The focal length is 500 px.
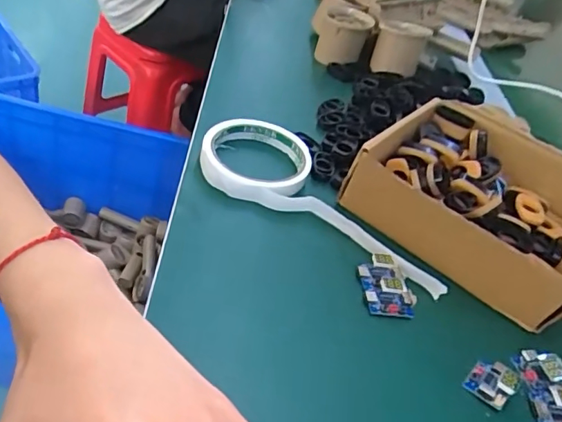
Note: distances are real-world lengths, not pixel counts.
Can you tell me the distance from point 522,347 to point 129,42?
3.125 feet

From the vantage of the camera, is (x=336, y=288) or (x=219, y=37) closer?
(x=336, y=288)

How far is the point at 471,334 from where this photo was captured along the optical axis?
36.5 centimetres

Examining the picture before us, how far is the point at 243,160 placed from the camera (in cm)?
45.5

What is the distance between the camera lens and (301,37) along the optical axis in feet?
2.20

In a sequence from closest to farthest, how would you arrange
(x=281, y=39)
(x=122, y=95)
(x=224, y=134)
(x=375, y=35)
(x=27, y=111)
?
(x=224, y=134) < (x=375, y=35) < (x=281, y=39) < (x=27, y=111) < (x=122, y=95)

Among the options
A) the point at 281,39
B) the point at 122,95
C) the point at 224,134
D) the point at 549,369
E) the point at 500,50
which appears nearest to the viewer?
the point at 549,369

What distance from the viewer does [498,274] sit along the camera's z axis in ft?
1.22

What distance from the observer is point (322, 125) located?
513 millimetres

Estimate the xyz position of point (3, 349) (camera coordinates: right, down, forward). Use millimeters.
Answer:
(-465, 235, 771)

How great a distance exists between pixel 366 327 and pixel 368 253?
2.43 inches

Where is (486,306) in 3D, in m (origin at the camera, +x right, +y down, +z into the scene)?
(0.137, 0.065, 0.386)

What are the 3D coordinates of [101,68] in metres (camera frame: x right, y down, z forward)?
(-0.461, -0.370, 1.228)

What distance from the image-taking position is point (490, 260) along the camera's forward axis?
371 mm

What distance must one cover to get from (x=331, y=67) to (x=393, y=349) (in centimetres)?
36.4

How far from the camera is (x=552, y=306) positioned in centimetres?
36.4

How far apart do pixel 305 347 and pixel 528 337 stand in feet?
0.49

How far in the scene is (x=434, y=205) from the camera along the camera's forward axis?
0.37m

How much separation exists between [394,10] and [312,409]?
49.1 centimetres

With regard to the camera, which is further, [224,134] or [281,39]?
[281,39]

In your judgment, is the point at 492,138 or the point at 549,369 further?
the point at 492,138

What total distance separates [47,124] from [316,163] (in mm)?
789

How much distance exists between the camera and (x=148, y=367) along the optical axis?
0.20m
